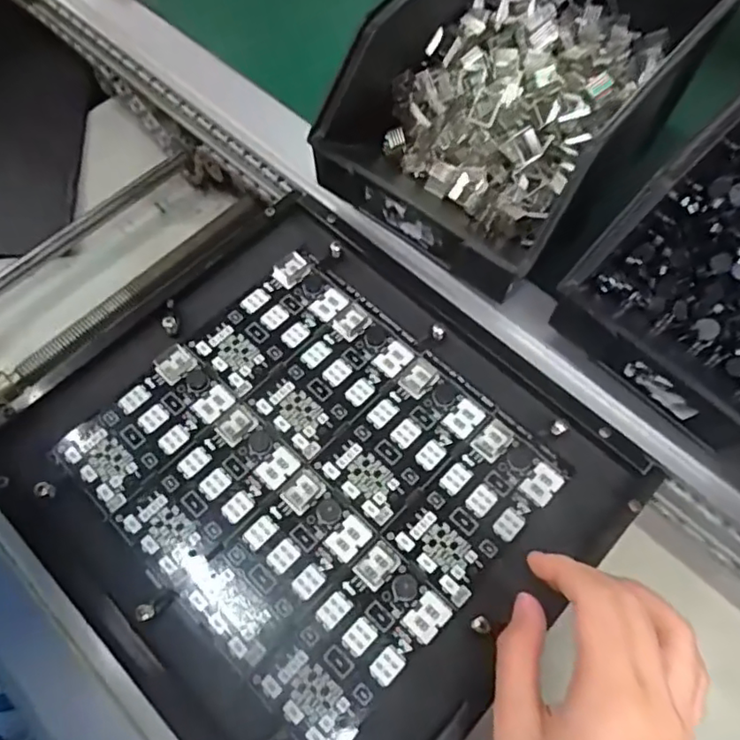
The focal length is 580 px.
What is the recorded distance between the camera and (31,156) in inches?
28.13

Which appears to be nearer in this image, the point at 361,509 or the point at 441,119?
the point at 361,509

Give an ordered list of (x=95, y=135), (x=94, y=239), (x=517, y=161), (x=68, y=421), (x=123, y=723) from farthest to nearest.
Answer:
(x=95, y=135), (x=94, y=239), (x=517, y=161), (x=68, y=421), (x=123, y=723)

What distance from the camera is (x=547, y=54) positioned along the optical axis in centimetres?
38.7

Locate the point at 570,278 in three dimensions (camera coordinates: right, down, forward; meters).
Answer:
(0.102, -0.046, 0.312)

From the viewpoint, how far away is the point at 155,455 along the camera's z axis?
328mm

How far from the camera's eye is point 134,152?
23.50 inches

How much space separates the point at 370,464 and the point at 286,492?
0.051 m

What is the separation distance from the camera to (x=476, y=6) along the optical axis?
0.403 meters

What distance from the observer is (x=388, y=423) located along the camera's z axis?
348 mm

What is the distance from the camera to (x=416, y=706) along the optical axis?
11.12 inches

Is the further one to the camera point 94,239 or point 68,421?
point 94,239

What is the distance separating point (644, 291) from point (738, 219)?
6.2 centimetres

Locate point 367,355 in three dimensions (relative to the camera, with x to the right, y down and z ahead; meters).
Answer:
(-0.003, -0.008, 0.368)

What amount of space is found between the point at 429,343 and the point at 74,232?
0.337 meters

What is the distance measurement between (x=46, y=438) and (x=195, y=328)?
110 millimetres

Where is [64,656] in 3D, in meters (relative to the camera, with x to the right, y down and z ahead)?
(-0.154, 0.144, 0.275)

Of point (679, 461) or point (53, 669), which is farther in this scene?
point (679, 461)

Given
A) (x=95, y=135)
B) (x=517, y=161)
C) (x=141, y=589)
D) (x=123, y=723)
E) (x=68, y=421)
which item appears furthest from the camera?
(x=95, y=135)

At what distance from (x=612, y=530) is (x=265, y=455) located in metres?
0.196

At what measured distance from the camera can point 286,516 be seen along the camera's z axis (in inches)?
12.56

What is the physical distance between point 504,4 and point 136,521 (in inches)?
15.82

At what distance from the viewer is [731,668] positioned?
40.9cm
